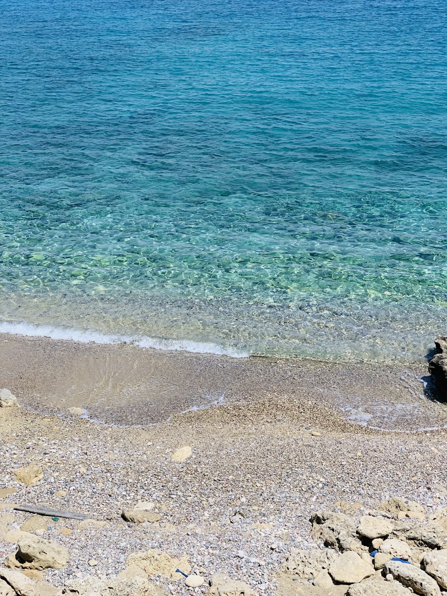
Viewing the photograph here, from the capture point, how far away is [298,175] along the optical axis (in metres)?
20.8

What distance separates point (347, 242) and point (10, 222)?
10534 mm

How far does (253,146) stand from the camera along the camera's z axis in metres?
23.1

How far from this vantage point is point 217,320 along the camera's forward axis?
1295 centimetres

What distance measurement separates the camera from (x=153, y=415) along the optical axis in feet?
32.7

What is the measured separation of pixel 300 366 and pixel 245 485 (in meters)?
3.97

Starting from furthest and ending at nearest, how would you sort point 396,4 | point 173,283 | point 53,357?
point 396,4
point 173,283
point 53,357

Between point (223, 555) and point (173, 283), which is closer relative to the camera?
point (223, 555)

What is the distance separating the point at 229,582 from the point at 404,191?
16.2 meters

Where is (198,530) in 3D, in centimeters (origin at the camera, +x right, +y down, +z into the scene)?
(-31, 283, 688)

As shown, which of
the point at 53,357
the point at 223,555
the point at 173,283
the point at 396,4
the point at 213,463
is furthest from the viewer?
the point at 396,4

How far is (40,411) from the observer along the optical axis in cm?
999

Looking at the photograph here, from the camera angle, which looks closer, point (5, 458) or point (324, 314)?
point (5, 458)

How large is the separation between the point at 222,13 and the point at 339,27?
11.8 meters

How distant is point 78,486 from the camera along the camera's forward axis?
776 cm

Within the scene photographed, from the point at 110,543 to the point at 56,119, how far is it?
23795 millimetres

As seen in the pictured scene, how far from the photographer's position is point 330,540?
6.52 m

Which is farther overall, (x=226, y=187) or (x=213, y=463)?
(x=226, y=187)

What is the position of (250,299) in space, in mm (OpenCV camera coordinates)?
(668, 33, 13742)

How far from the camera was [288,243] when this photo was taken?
1641 centimetres

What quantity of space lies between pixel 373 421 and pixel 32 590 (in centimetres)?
613

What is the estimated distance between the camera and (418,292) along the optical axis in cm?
1383

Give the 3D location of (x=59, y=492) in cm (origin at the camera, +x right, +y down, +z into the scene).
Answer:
(-222, 262, 764)
